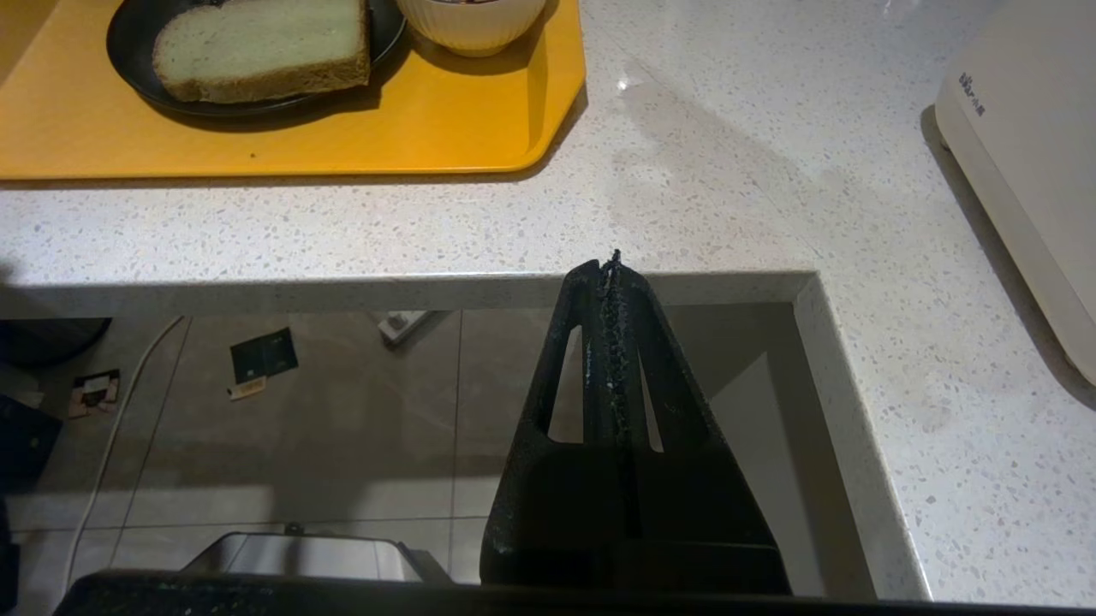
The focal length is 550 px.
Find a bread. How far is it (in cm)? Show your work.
Position in the image: (245, 50)
Endpoints: (153, 51), (367, 51)
Apparent size = 367 - 153 = 214 px
Real size: about 13.9 cm
Depth = focal length * real size / apparent size = 550 * 13.9 / 214 = 35.7 cm
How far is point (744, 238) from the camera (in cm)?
31.7
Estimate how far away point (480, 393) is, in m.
1.169
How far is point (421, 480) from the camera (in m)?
1.070
